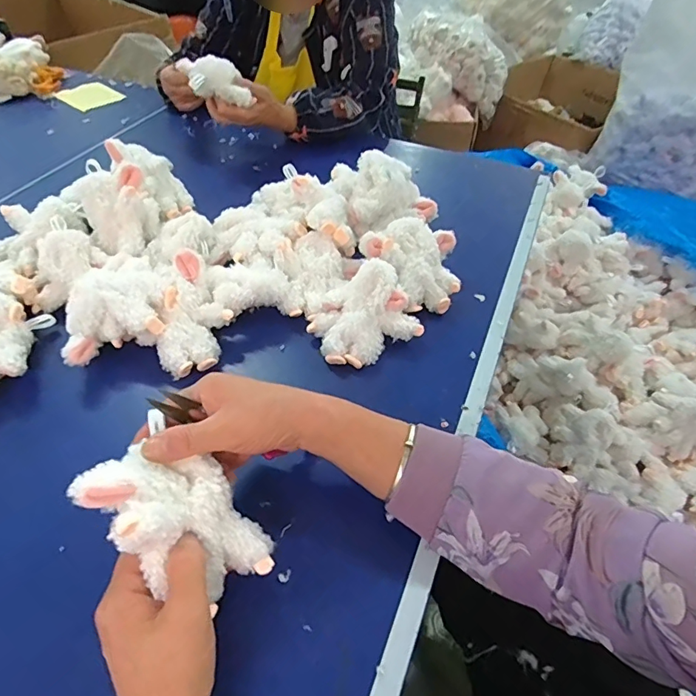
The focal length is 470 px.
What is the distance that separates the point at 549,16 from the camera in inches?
69.22

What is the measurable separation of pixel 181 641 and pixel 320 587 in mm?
124

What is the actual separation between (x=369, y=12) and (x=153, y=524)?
0.944 meters

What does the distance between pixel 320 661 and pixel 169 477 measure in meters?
0.173

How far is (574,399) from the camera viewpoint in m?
0.965

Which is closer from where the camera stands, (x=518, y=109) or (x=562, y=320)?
(x=562, y=320)

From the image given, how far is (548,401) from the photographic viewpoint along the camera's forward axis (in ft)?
3.275

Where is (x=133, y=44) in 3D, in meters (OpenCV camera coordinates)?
(-0.555, -0.787, 1.221)

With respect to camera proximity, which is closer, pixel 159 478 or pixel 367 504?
pixel 159 478

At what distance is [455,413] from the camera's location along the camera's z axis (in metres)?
0.481

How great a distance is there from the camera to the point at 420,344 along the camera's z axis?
547 mm

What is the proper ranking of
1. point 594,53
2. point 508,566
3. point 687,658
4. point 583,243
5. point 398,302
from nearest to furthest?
point 687,658 < point 508,566 < point 398,302 < point 583,243 < point 594,53

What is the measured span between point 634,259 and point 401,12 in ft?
4.933

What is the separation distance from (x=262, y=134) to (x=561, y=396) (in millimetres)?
787

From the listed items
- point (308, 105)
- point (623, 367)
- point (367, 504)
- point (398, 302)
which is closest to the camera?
point (367, 504)

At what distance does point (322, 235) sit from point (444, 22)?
4.299 ft

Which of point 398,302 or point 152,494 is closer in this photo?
point 152,494

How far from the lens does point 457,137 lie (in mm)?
1515

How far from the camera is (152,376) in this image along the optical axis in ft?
1.633

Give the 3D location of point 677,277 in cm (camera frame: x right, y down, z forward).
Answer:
(78.9, -16.9, 112.6)

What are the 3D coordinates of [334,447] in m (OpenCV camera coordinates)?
(-0.011, 0.079, 0.371)

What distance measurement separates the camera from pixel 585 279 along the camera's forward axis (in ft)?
3.571

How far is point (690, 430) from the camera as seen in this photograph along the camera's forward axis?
33.33 inches
